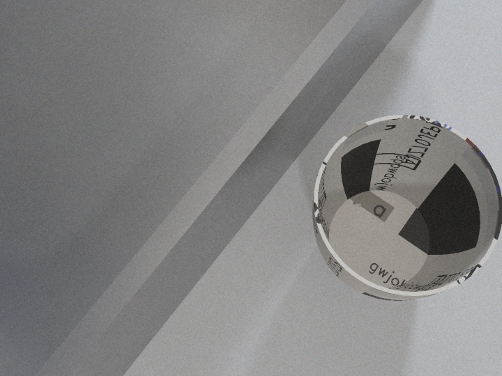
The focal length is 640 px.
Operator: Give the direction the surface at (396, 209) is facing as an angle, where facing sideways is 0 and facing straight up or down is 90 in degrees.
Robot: 90°.
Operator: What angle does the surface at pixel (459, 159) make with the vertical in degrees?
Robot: 2°.
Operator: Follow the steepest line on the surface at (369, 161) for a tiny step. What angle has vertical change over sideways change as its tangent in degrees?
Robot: 81°.
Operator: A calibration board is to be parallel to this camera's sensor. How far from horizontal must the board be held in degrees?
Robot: 16°.
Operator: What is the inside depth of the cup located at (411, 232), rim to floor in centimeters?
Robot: 6.9 centimeters.
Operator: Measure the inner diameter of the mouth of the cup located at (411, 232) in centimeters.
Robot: 6.5 centimeters.
